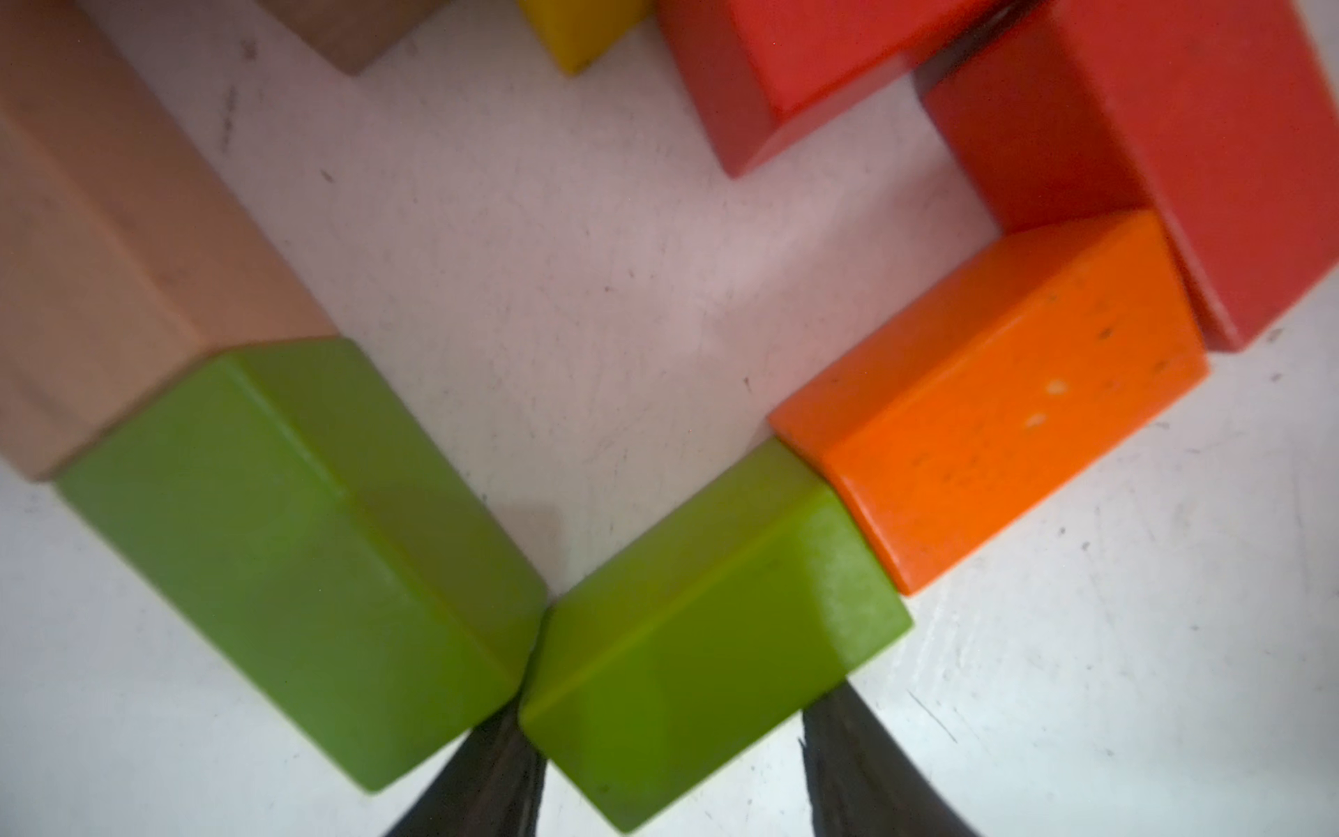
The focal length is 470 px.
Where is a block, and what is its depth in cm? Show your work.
Location: (276, 495)
Edges: (179, 382), (458, 734)
Size in pixels = sqrt((458 - 179)^2 + (734 - 382)^2) = 449 px
Physical size: about 6.0 cm
Depth = focal length * physical size / size in pixels = 470 * 6.0 / 449 = 6.3 cm
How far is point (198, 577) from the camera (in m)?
0.06
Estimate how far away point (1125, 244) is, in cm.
6.9
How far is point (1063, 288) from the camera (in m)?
0.07
